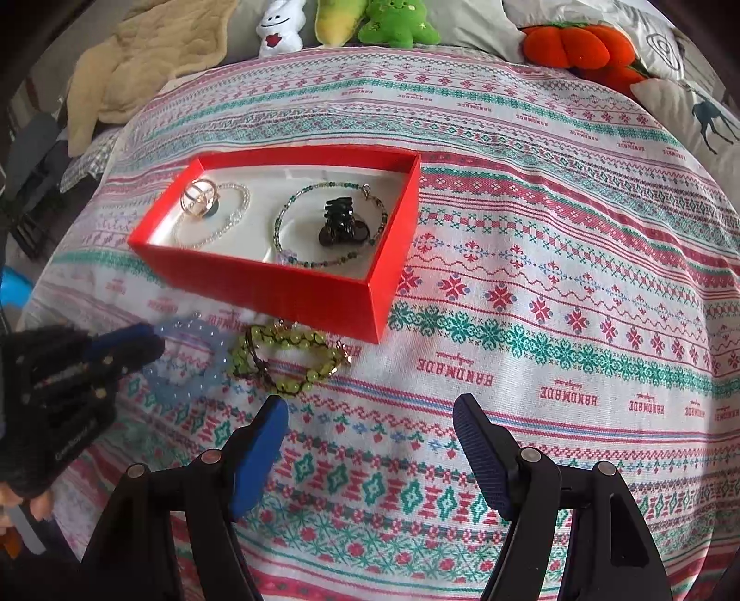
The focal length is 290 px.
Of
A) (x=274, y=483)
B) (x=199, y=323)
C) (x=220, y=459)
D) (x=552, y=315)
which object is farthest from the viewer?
(x=199, y=323)

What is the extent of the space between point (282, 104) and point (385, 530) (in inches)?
17.38

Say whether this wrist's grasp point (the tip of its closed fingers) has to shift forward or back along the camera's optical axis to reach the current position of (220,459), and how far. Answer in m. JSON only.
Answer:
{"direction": "back", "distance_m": 0.059}

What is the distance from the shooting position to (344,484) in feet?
0.391

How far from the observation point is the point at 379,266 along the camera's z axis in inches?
4.32

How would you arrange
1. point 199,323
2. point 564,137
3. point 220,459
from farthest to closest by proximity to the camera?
point 564,137, point 199,323, point 220,459

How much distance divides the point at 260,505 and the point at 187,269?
138 millimetres

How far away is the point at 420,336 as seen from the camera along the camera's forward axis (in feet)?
0.496

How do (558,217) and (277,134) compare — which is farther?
(277,134)

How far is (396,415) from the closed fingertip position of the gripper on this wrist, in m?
0.017

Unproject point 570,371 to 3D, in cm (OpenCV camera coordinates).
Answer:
(11.6, 2.7, 13.5)

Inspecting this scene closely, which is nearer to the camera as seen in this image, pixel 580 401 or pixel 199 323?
pixel 580 401

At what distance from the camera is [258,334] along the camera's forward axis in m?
0.157

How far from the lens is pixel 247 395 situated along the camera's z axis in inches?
5.85

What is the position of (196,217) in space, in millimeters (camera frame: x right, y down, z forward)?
(-123, -76, 164)

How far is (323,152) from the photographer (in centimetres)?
15.1

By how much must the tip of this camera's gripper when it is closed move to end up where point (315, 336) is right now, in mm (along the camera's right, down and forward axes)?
(-31, -30, 23)

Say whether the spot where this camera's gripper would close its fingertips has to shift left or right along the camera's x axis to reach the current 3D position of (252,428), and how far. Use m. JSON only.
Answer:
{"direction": "left", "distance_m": 0.042}

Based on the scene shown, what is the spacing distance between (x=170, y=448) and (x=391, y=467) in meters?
0.131

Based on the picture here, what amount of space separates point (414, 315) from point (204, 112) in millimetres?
482

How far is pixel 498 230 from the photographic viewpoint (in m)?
0.172

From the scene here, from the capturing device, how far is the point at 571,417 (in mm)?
125

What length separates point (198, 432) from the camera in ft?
0.444

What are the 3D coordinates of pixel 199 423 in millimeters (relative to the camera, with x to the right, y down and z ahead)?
(-101, 58, 138)

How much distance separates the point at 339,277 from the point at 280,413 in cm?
5.6

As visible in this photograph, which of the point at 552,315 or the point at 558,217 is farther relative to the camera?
the point at 558,217

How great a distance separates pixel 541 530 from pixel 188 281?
0.698 feet
